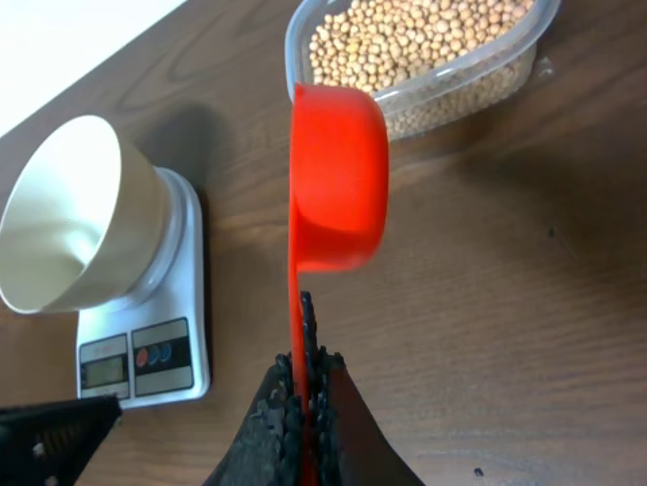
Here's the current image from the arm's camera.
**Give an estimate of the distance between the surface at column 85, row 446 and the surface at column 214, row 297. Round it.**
~0.14 metres

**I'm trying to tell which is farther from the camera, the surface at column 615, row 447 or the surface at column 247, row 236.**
the surface at column 247, row 236

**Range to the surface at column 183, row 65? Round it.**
~0.48 metres

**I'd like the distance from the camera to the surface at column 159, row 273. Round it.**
~0.36 metres

